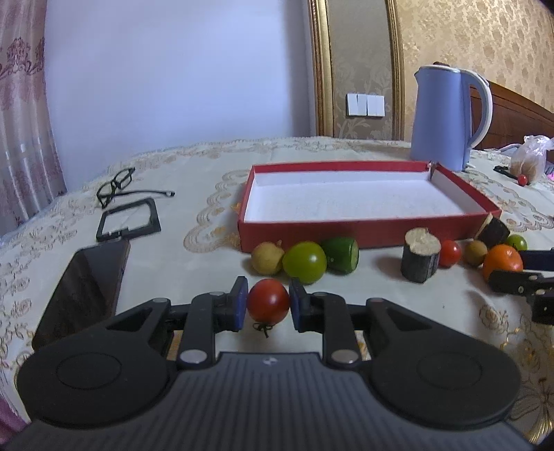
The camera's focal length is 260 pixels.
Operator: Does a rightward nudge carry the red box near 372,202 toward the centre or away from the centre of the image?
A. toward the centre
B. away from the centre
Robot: B.
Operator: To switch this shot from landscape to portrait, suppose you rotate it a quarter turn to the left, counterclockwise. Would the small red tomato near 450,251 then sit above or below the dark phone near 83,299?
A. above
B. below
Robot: A.
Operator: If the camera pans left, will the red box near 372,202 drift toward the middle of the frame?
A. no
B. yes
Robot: A.
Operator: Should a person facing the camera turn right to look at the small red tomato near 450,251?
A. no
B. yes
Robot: A.
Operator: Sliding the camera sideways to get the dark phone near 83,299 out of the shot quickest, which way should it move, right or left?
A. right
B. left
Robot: A.
